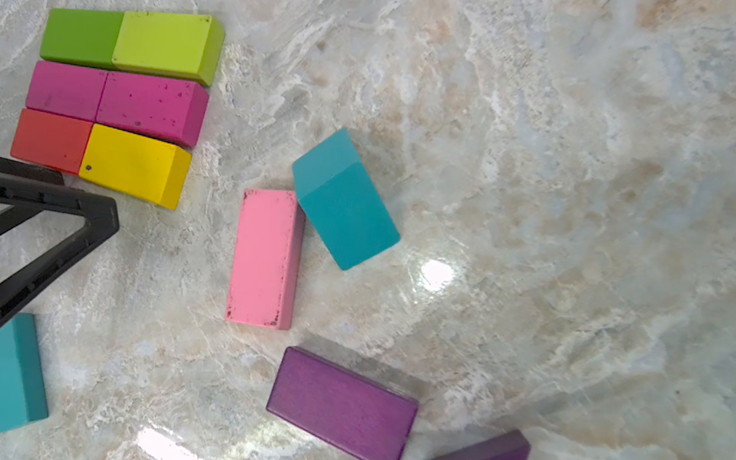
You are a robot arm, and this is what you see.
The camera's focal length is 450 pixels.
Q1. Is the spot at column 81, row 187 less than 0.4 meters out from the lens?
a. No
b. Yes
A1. b

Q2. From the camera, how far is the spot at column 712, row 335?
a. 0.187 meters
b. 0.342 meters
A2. a

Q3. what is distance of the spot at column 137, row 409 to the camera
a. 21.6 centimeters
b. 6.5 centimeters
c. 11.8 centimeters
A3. a

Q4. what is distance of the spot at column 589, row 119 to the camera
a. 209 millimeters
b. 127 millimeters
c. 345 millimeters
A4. a

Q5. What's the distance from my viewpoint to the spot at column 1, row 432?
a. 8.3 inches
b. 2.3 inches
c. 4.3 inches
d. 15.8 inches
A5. a

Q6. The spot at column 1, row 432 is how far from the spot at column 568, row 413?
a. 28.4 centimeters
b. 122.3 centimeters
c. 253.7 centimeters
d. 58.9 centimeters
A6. a

